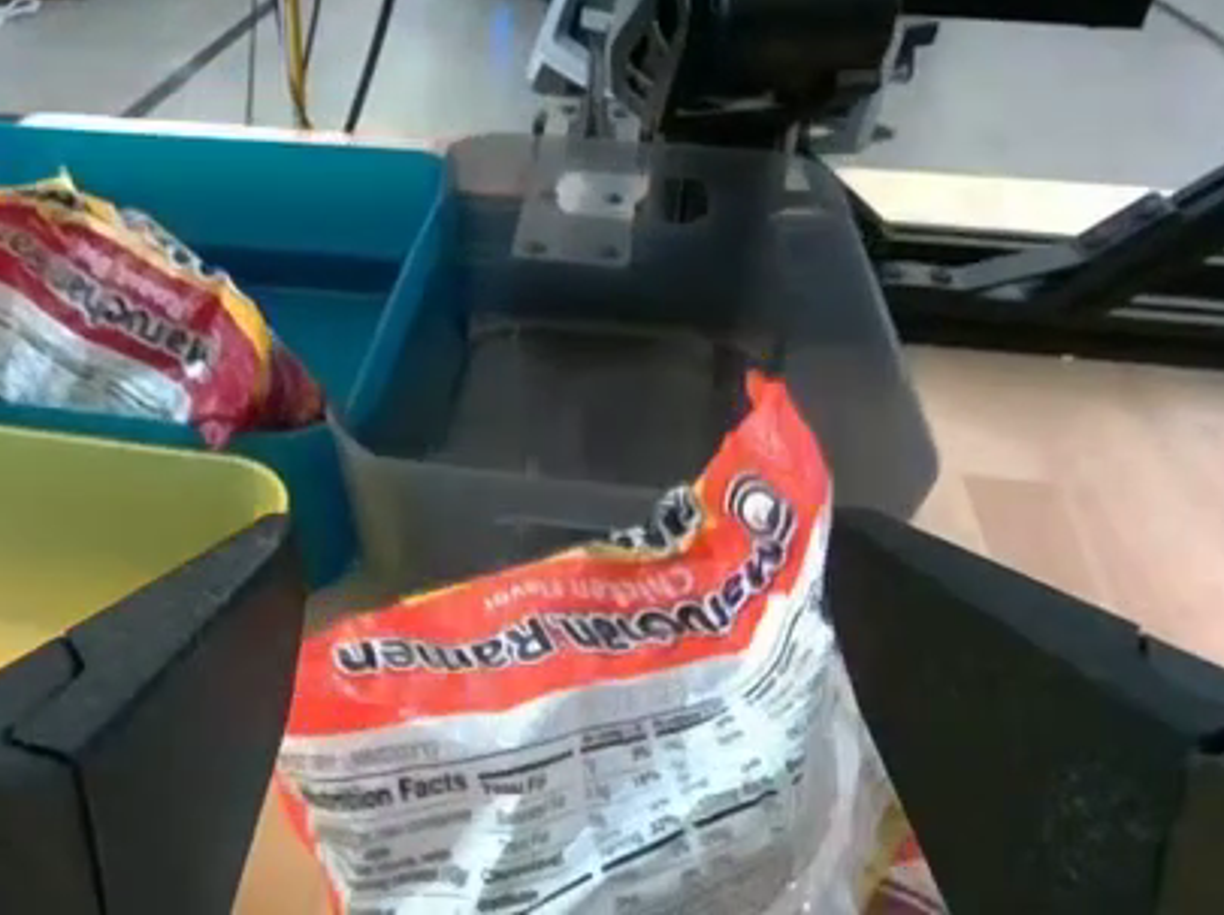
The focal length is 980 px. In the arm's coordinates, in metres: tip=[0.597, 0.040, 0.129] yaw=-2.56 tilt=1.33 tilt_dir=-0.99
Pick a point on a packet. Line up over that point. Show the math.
Packet: pixel (563, 674)
Going straight down, the gripper lands at: (547, 861)
Gap right in the picture ≈ 0.004 m
Gap up in the picture ≈ 0.024 m
Picture right, in the arm's axes = (cos(yaw), sin(yaw)) = (cos(-2.56), sin(-2.56)) = (-0.836, -0.549)
Picture up, in the arm's axes = (-sin(yaw), cos(yaw)) = (0.549, -0.836)
Move = gap right × picture right + gap up × picture up = 0.004 × (-0.836, -0.549) + 0.024 × (0.549, -0.836) = (0.010, -0.022) m
New position = tip + move = (0.597, 0.040) + (0.010, -0.022) = (0.607, 0.018) m
Length of the move = √(0.010² + (-0.022)²) = 0.024 m
Lined up to begin with (within 0.02 m)? 0.024 ≥ 0.02, so no
